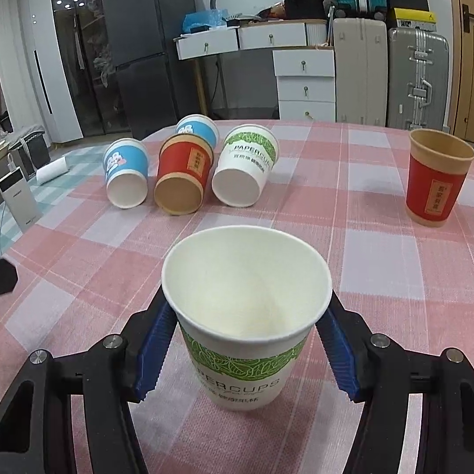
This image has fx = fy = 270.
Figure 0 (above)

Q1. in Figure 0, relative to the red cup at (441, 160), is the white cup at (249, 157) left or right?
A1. left

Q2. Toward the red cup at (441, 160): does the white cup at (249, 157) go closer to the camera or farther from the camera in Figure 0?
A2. closer

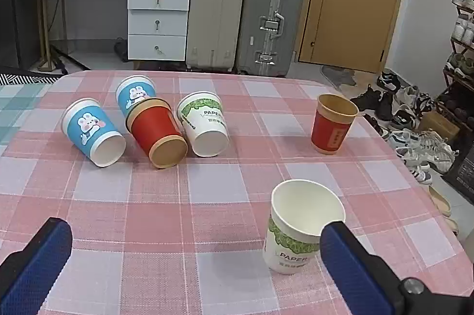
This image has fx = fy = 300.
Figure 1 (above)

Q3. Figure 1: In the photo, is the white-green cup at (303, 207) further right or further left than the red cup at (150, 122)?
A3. right

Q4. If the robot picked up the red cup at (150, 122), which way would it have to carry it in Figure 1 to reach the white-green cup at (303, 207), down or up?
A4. down

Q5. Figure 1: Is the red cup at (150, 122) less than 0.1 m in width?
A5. yes

